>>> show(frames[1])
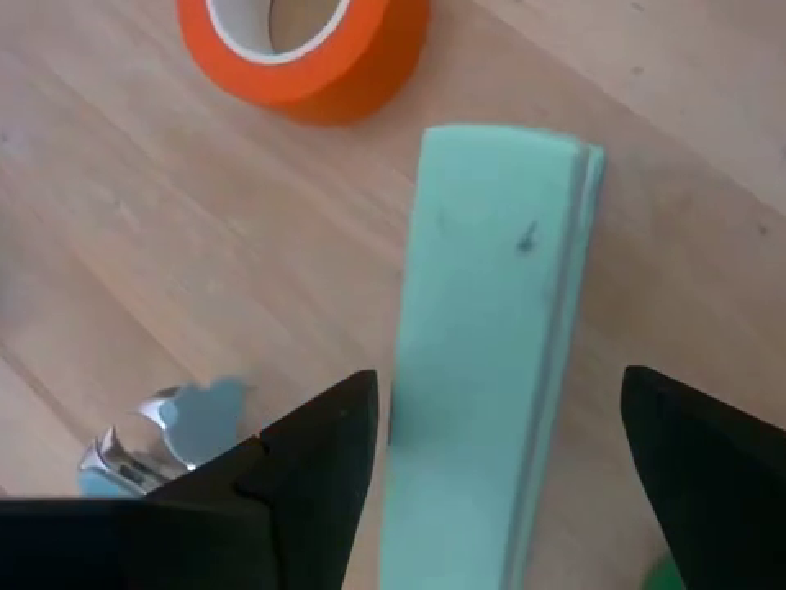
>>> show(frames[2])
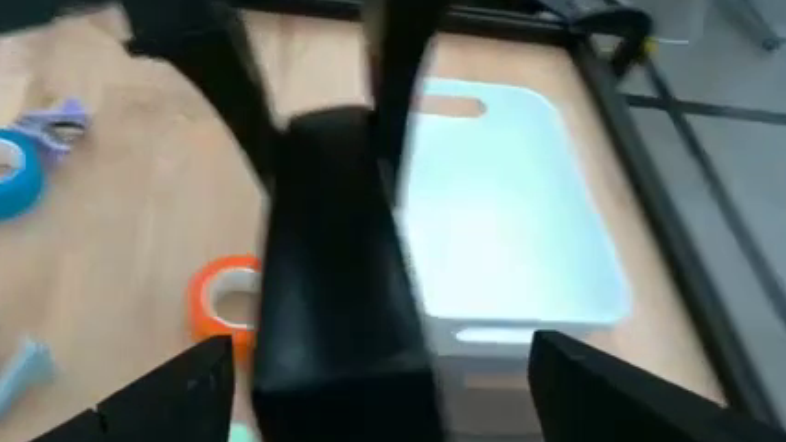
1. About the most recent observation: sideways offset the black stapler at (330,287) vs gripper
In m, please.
Left by 0.01m
